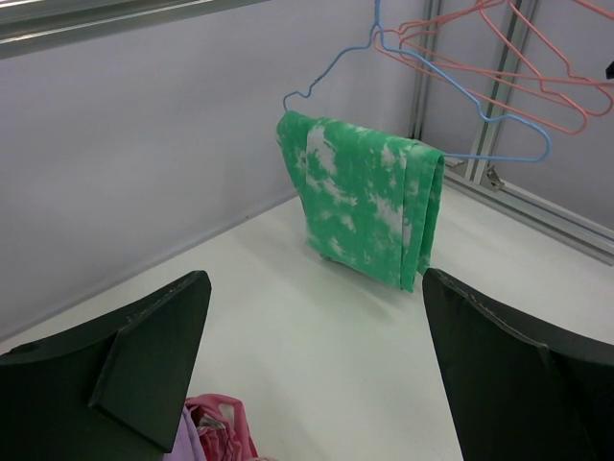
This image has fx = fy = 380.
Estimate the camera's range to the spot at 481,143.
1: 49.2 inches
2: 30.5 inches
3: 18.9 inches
2
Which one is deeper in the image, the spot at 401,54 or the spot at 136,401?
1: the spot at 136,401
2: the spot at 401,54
2
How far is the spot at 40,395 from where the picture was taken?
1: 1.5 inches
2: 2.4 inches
2
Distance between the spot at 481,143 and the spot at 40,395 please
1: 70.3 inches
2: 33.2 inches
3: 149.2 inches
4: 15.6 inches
2
